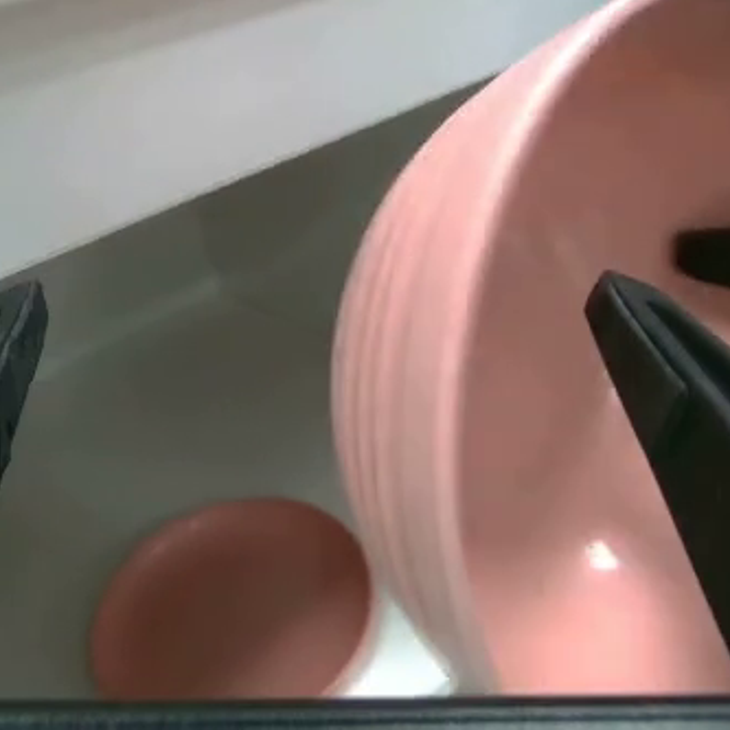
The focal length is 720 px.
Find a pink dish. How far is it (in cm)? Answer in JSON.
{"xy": [231, 599], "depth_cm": 43.2}
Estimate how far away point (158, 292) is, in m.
0.74
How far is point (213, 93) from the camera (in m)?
0.20
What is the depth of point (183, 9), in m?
0.18
